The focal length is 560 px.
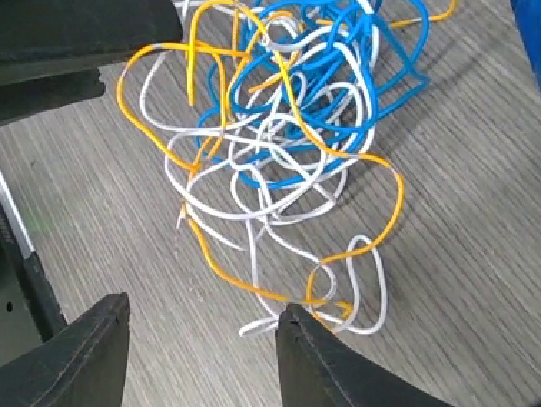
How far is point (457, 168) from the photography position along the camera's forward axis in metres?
0.186

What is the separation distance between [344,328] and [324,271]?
0.022 metres

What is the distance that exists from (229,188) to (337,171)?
0.053 meters

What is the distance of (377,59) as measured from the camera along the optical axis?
0.203 metres

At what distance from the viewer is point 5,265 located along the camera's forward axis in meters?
0.301

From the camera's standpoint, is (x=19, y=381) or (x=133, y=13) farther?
(x=133, y=13)

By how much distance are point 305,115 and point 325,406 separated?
12.8cm

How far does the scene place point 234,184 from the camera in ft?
0.755

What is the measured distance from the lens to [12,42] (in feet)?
0.449

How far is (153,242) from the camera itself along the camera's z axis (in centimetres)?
25.3

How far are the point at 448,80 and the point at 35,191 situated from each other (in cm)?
22.4

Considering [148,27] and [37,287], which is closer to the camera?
[148,27]

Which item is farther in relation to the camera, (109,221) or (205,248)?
(109,221)

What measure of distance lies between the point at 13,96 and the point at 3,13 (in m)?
0.064

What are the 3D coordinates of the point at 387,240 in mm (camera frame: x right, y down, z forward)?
(39, 13, 196)

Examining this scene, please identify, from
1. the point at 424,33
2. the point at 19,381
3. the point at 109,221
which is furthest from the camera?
the point at 109,221

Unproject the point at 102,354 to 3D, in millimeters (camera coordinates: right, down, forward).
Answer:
(-34, 30, 108)

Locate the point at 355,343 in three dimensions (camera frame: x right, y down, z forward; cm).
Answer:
(3.0, 4.9, 19.8)

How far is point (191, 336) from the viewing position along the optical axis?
0.238 metres

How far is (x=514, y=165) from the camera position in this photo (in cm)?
17.7

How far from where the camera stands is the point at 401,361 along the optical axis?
0.189 metres

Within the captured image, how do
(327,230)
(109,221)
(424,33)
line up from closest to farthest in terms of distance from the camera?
(424,33) < (327,230) < (109,221)

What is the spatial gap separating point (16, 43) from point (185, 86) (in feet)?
0.383
